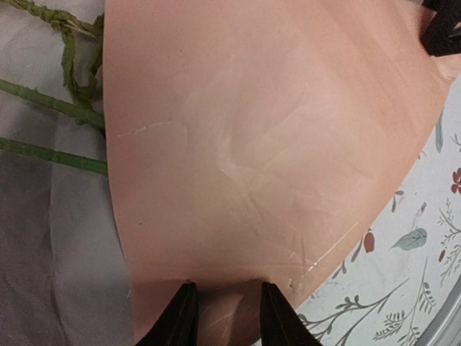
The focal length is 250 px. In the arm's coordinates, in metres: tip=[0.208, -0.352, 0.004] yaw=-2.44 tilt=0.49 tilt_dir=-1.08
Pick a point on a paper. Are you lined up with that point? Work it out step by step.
Paper: pixel (269, 122)
Where the gripper would land: (229, 293)
Gap right in the image ≈ 0.016 m
Gap up in the image ≈ 0.072 m
Image right, in the arm's axes = (cos(yaw), sin(yaw)) = (cos(-2.44), sin(-2.44)) = (-0.764, -0.645)
Image up, in the arm's axes = (-sin(yaw), cos(yaw)) = (0.645, -0.764)
Move = gap right × image right + gap up × image up = 0.016 × (-0.764, -0.645) + 0.072 × (0.645, -0.764) = (0.034, -0.065) m
New position = tip + move = (0.208, -0.352) + (0.034, -0.065) = (0.242, -0.417) m
Length of the move = √(0.034² + (-0.065)²) = 0.073 m
Lined up (within 0.02 m)? 0.073 ≥ 0.02, so no
